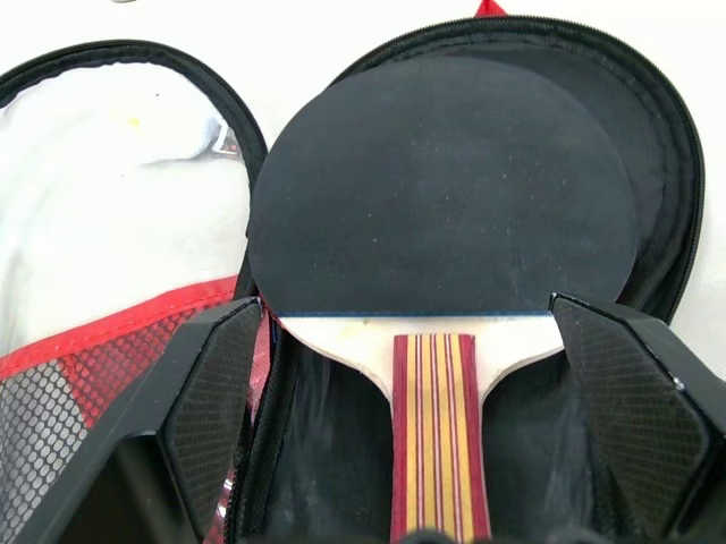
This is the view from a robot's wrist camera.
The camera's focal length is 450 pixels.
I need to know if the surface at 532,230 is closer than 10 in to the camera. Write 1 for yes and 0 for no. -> 1
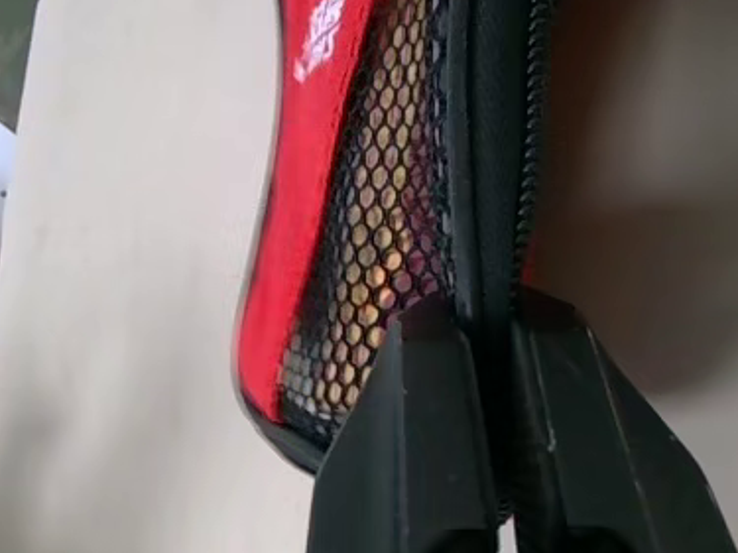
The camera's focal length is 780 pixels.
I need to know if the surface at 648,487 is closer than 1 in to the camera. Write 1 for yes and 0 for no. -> 0
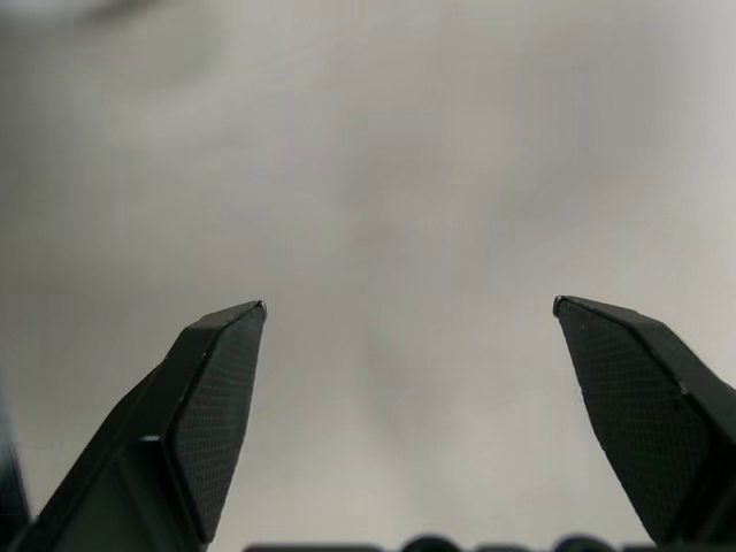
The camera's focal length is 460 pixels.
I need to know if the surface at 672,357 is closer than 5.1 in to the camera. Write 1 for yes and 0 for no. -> 1
